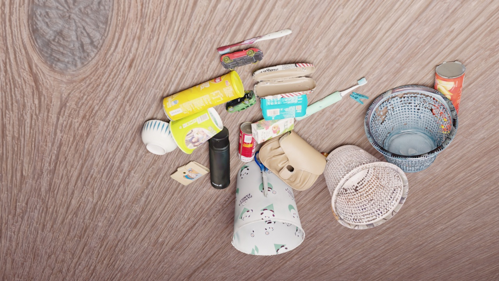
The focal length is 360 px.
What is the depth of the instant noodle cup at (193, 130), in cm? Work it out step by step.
Edges: (173, 139), (222, 123)
Real size across the line of sight ≈ 14.8 cm
Size in pixels = √((222 - 173)² + (139 - 123)²) = 52 px
Depth = focal length · real size / size in pixels = 360 · 14.8 / 52 = 102.5 cm
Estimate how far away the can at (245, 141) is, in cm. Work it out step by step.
Edges: (248, 121), (246, 162)
Real size across the line of sight ≈ 12.6 cm
Size in pixels = √((248 - 246)² + (162 - 121)²) = 41 px
Depth = focal length · real size / size in pixels = 360 · 12.6 / 41 = 110.6 cm
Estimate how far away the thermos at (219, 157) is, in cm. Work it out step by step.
Edges: (223, 127), (225, 188)
Real size across the line of sight ≈ 19.6 cm
Size in pixels = √((225 - 223)² + (188 - 127)²) = 61 px
Depth = focal length · real size / size in pixels = 360 · 19.6 / 61 = 115.7 cm
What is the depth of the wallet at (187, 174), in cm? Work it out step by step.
Edges: (170, 176), (209, 170)
Real size across the line of sight ≈ 13.7 cm
Size in pixels = √((209 - 170)² + (176 - 170)²) = 39 px
Depth = focal length · real size / size in pixels = 360 · 13.7 / 39 = 126.5 cm
